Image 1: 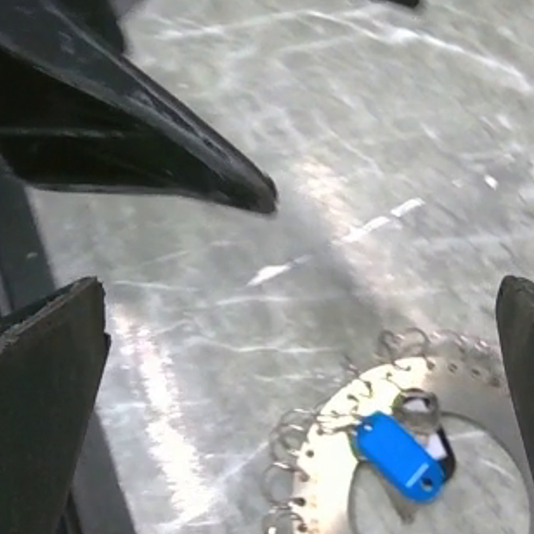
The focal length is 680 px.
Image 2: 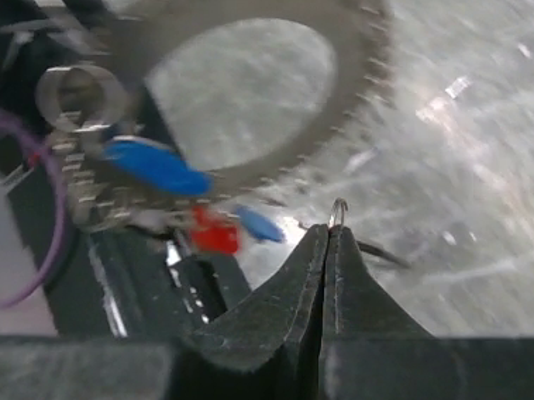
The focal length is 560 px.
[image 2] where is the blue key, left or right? left
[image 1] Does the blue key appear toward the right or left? right
